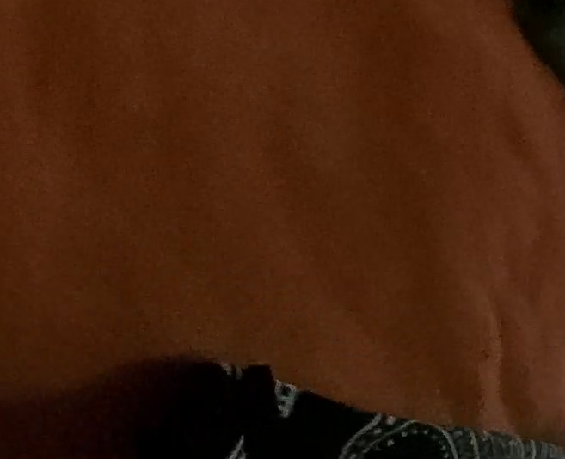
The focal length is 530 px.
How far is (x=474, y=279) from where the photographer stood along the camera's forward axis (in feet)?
0.687

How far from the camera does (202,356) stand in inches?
5.16

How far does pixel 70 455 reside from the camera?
0.107 meters

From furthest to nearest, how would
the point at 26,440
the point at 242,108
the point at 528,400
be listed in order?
the point at 528,400 → the point at 242,108 → the point at 26,440

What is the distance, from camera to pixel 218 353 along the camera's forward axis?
0.440 ft

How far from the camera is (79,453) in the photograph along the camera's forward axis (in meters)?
0.109

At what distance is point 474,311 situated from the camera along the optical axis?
0.206 meters

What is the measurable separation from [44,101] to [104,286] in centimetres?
4.6

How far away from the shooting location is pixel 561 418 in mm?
268

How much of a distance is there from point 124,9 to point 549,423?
28.3cm

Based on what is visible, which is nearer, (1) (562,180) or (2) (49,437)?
(2) (49,437)

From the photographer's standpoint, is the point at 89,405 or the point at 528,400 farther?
the point at 528,400

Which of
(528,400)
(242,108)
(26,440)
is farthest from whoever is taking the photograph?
(528,400)

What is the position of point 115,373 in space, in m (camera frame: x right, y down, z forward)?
(-0.039, 0.034, 0.117)

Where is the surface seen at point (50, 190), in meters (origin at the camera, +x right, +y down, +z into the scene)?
(-0.052, -0.009, 0.112)

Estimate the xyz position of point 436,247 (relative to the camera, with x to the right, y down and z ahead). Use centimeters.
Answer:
(5.8, 0.6, 19.4)

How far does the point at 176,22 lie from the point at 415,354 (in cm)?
13.4

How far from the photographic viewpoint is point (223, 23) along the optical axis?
0.482ft

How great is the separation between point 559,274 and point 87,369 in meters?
0.262

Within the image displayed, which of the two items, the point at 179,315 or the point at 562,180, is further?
the point at 562,180

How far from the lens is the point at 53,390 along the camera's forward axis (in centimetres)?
10.7

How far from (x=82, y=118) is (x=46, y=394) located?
65 mm
